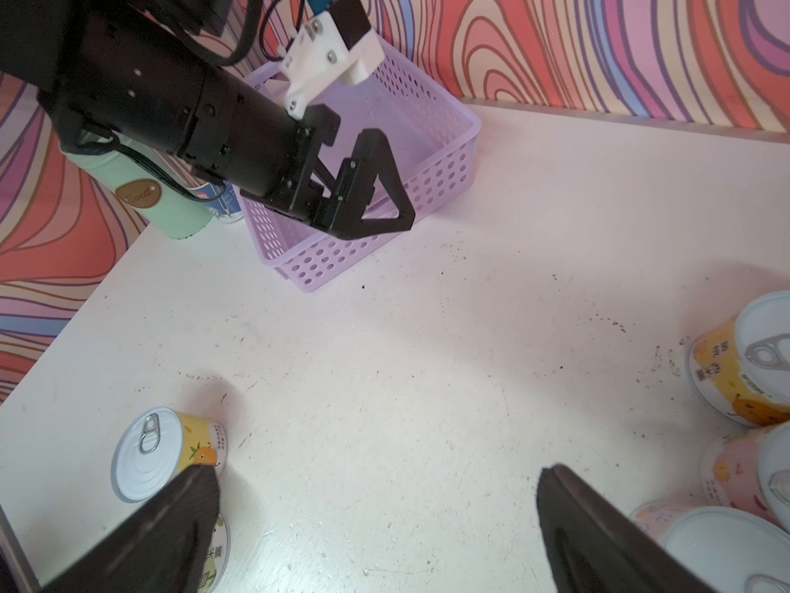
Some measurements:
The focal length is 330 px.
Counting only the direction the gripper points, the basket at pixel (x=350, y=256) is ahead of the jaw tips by 30.1 centimeters.
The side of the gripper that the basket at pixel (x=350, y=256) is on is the left.
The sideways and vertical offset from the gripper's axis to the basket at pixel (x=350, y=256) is 4.1 centimeters left and 4.7 centimeters down.
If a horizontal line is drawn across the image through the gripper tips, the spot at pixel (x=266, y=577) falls below it.
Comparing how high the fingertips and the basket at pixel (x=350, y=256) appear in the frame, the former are lower.
